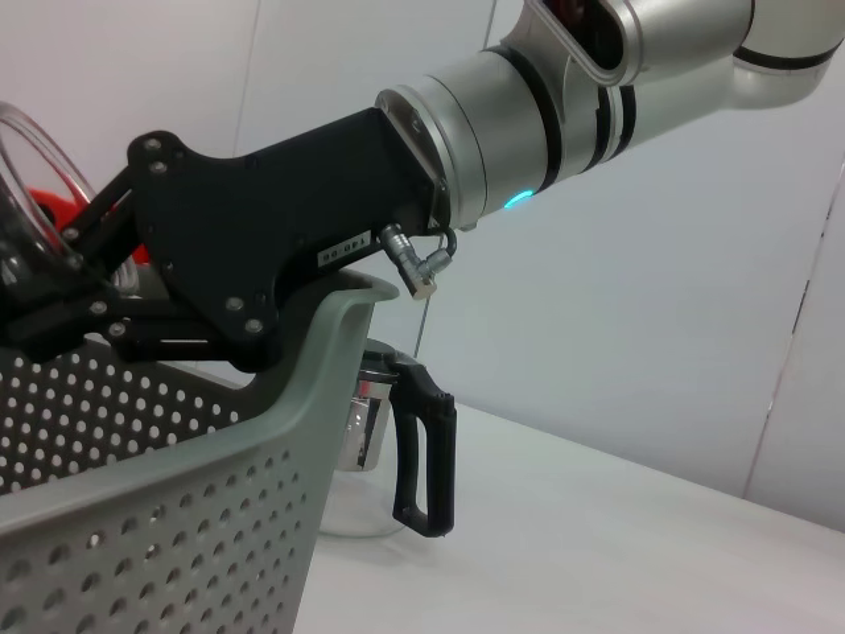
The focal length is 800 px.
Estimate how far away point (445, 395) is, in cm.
50.3
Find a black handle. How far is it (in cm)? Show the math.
Location: (417, 399)
Opposite edges: (423, 366), (423, 535)
Apparent size = 535 − 366 = 169 px
Actual size ≈ 10.7 cm
Depth = focal length × actual size / apparent size = 800 × 10.7 / 169 = 50.7 cm
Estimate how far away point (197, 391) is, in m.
0.354
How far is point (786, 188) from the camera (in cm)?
79.4
